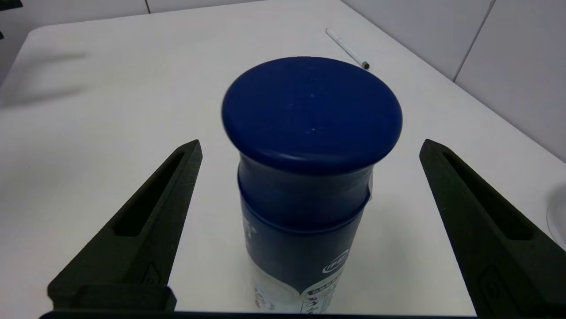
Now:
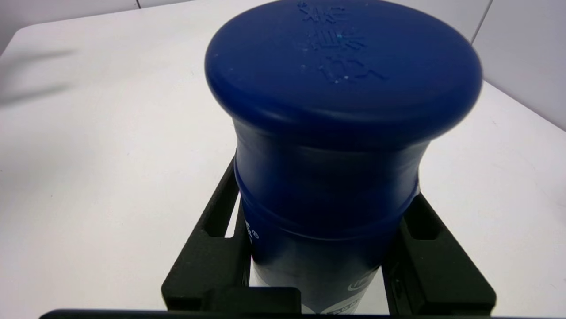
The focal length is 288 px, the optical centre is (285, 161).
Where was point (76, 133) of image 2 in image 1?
[90, 135]
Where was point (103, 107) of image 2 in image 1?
[116, 111]
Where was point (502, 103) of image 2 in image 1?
[491, 121]
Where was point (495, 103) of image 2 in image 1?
[484, 121]
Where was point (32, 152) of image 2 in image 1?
[49, 152]
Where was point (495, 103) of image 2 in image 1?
[485, 121]
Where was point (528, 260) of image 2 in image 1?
hidden
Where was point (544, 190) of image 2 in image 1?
[524, 204]
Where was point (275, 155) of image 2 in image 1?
on the gripper
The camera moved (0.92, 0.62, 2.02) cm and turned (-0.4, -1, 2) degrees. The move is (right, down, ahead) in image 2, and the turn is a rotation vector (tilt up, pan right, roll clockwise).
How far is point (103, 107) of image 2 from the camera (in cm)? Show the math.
Match in image 1: (116, 111)
Lens distortion: small
Corrected for the turn = (116, 111) rotated by (0.4, 1, -2) degrees = (121, 115)
Shift in x = 121 − 103 = 18 px
Pixels from centre = 121 − 285 = -164 px
Depth = (focal length × move right − pixels from centre × move ahead) ÷ shift = (288 × 0.92 − (-164) × 2.02) ÷ 18 = (264.96 − (-331.28)) ÷ 18 = 596.24 ÷ 18 = 33.1 cm
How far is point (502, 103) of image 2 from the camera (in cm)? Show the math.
Match in image 1: (491, 121)
Lens distortion: small
Corrected for the turn = (491, 121) rotated by (0.4, 1, -2) degrees = (497, 111)
Shift in y = 111 − 103 = 8 px, too small to triangulate
Estimated depth ≈ 32.8 cm
